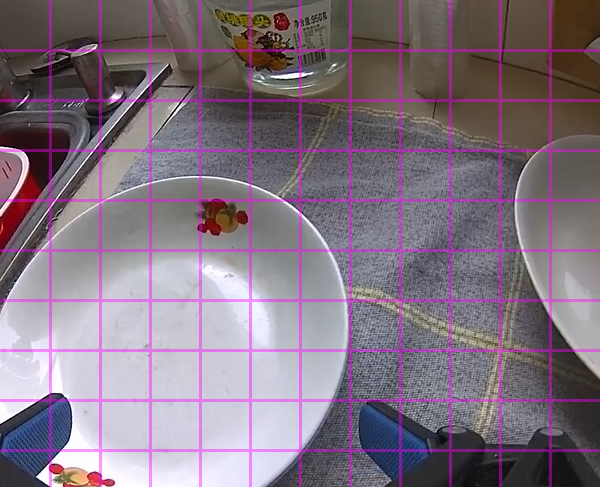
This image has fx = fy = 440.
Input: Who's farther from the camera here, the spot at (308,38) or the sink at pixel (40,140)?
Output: sink at pixel (40,140)
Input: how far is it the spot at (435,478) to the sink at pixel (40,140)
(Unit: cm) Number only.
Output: 44.8
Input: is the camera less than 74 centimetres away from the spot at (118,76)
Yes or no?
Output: Yes.
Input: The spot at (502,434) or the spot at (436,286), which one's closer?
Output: spot at (502,434)
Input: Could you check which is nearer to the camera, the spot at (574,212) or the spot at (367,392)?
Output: spot at (367,392)
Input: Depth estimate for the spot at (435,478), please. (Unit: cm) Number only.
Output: 7.1
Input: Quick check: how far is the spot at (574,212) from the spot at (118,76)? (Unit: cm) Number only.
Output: 41.2
